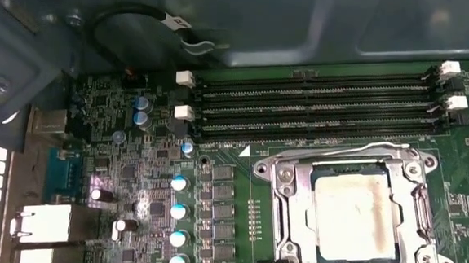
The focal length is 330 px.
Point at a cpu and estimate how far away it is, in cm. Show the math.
Position in the image: (356, 216)
Edges: (353, 173), (355, 260)
Size in pixels = √((355 - 353)² + (260 - 173)²) = 87 px
Physical size ≈ 4.4 cm
Depth = focal length · physical size / size in pixels = 330 · 4.4 / 87 = 16.7 cm
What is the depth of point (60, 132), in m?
0.16
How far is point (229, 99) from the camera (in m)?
0.19
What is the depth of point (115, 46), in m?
0.17
